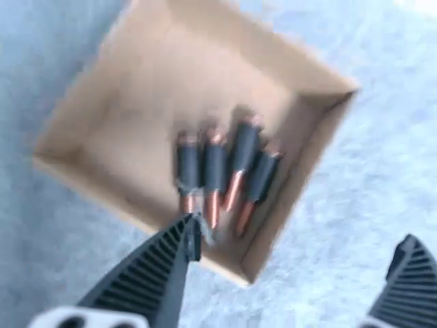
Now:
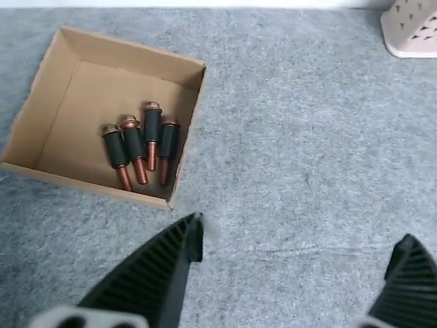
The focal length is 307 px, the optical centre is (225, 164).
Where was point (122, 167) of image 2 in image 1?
[190, 195]
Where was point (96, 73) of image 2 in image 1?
[187, 46]
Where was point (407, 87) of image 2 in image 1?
out of view
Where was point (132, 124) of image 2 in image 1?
[219, 138]
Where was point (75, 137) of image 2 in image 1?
[137, 131]
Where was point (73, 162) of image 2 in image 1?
[126, 166]
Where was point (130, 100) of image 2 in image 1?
[224, 97]
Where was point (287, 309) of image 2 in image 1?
out of view
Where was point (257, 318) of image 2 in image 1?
out of view
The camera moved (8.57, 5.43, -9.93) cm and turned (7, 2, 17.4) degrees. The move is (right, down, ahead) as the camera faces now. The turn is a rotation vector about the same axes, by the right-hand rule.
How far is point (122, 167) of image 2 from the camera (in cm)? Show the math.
Match in image 1: (190, 195)
Lens distortion: small
With the camera's turn undone = (190, 195) rotated by (-7, -2, -17.4) degrees = (195, 244)
Disparity in y = 244 - 167 = 77 px
Pixels from centre = 244 - 164 = 80 px
Depth = (focal length * move down - pixels from centre * move ahead) / disparity = (307 * 5.43 - 80 * (-9.93)) / 77 = (1667.01 - (-794.4)) / 77 = 2461.41 / 77 = 32.0 cm
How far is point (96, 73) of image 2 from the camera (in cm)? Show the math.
Match in image 1: (187, 46)
Lens distortion: small
With the camera's turn undone = (187, 46) rotated by (-7, -2, -17.4) degrees = (151, 104)
Disparity in x = 151 - 96 = 55 px
Pixels from centre = 151 - 225 = -74 px
Depth = (focal length * move right - pixels from centre * move ahead) / disparity = (307 * 8.57 - (-74) * (-9.93)) / 55 = (2630.99 - 734.82) / 55 = 1896.17 / 55 = 34.5 cm
